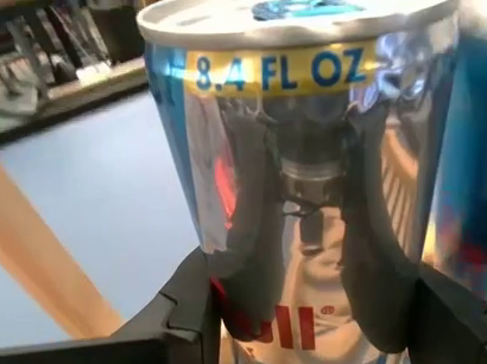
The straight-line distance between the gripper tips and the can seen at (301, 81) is 64 millimetres.
